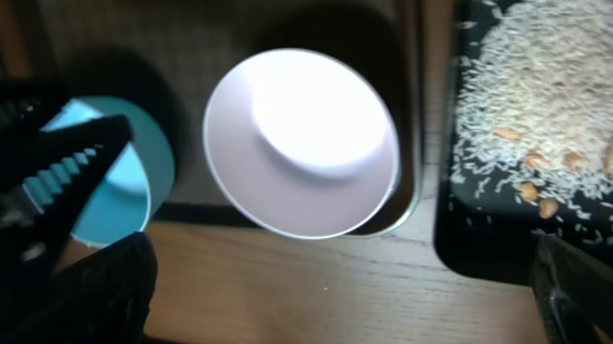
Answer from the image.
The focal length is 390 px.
Not the length, the width: how wide is the white bowl at 300,138?
11.9 cm

In this image, which is closer: the light-blue bowl at 131,193 or the black tray at 484,249?
the black tray

